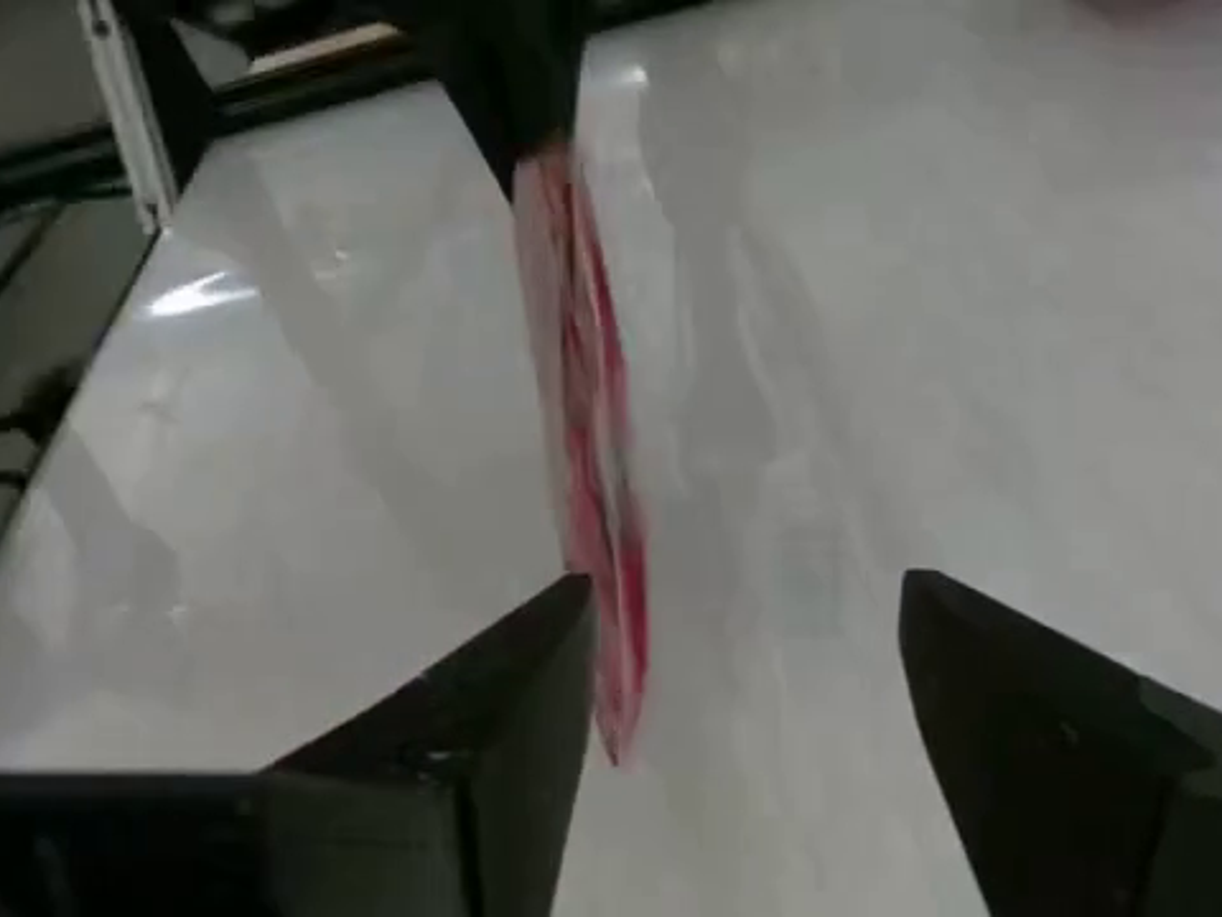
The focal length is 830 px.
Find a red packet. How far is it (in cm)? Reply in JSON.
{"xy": [551, 179], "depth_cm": 22.2}
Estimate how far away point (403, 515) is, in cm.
29.6
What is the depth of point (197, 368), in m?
0.388
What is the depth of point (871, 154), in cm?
39.7
